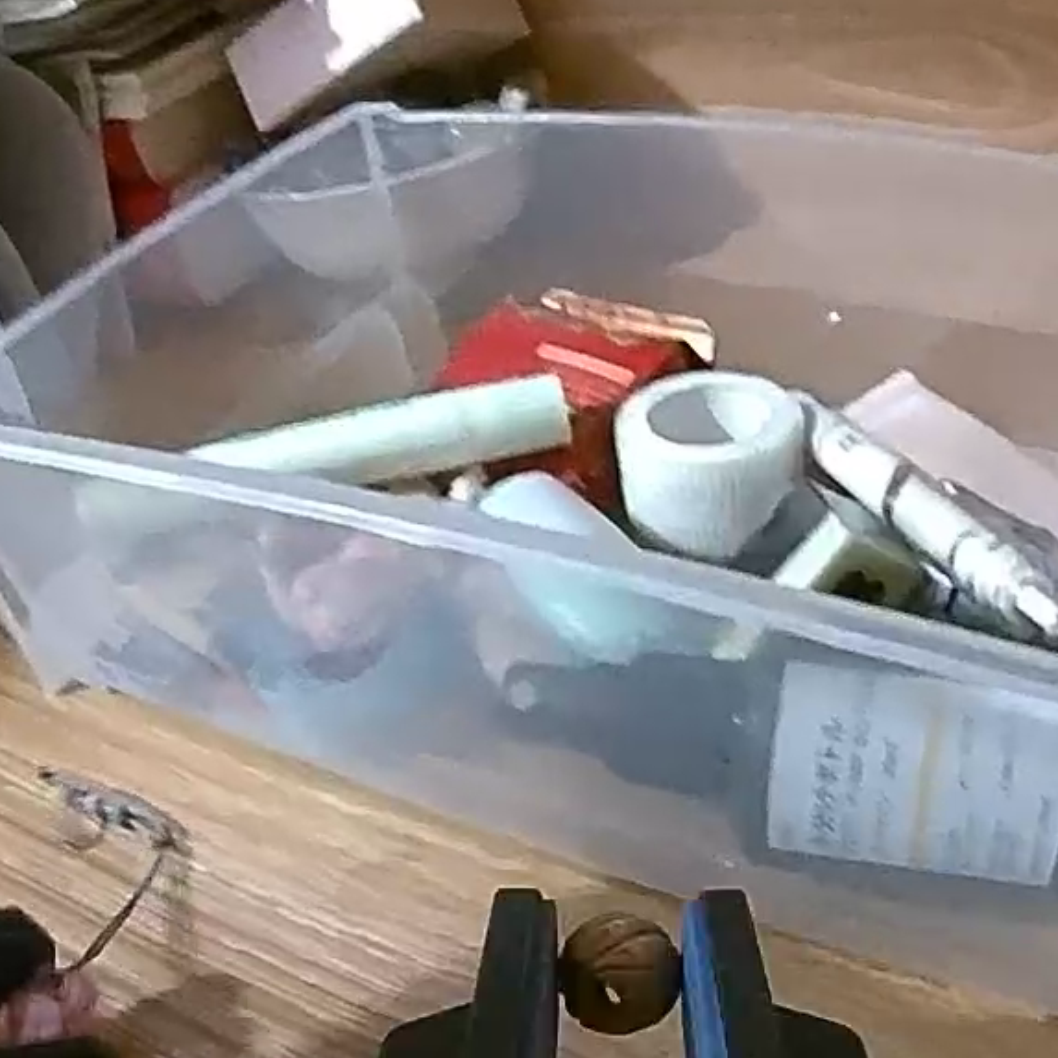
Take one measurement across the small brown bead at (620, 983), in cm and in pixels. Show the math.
Real size ≈ 1.4 cm
Edges: (612, 914), (626, 1035)
Size in pixels = sqrt((626 - 612)^2 + (1035 - 914)^2) = 122 px
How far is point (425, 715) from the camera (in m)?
0.182
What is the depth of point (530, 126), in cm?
26.6
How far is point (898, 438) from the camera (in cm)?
23.5
